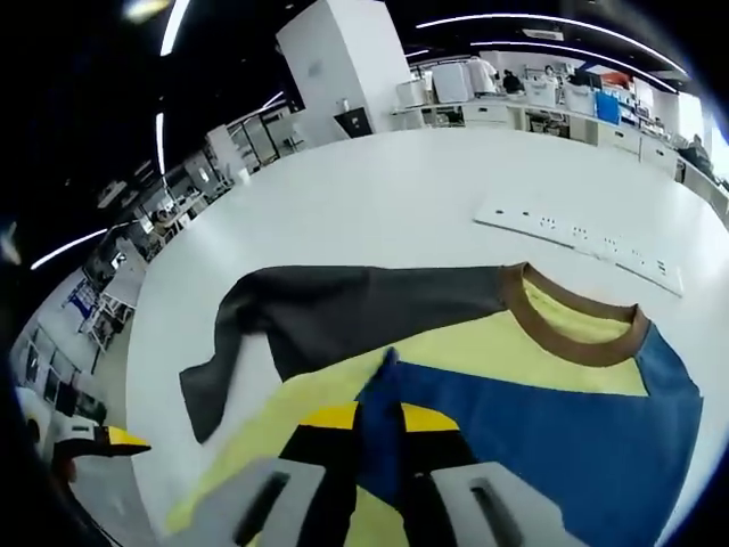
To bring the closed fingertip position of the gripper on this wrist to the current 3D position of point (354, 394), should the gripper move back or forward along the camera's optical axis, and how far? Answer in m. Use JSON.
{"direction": "forward", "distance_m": 0.028}

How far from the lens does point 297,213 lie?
1.443ft

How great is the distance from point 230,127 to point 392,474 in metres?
6.76

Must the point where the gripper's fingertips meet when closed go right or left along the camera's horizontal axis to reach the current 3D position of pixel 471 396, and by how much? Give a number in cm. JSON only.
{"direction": "right", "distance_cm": 4.8}

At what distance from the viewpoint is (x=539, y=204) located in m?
0.25

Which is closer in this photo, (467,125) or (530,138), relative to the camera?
(530,138)

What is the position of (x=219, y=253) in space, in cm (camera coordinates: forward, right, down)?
(45.6, -35.5, -8.8)

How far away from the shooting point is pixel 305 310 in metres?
0.22

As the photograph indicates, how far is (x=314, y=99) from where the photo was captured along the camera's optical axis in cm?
203.8

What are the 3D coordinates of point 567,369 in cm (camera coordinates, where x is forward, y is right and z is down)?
(11.7, 12.9, 5.2)

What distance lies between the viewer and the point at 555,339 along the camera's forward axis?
0.14 m

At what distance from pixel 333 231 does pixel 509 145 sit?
487mm

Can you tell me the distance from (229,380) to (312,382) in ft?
0.34

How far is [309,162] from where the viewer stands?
841mm

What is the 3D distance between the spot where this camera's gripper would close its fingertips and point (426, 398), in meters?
0.03

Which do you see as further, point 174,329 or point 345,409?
point 174,329

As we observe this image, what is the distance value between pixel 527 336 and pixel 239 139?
671.7 centimetres

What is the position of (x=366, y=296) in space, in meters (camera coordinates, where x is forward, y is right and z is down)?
(0.218, -0.008, 0.004)

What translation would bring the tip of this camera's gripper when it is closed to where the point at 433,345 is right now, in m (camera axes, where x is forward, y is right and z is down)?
(0.040, 0.031, -0.016)

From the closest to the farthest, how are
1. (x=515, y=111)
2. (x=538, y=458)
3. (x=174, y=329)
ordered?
1. (x=538, y=458)
2. (x=174, y=329)
3. (x=515, y=111)

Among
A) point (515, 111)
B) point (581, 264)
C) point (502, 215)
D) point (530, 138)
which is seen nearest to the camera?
point (581, 264)

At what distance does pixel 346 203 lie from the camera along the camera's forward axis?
397 mm

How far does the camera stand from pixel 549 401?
0.11 m

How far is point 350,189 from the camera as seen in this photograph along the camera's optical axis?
440 mm

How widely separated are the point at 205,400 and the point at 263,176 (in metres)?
1.23

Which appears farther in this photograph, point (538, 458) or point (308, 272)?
point (308, 272)

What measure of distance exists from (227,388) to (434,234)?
276 mm
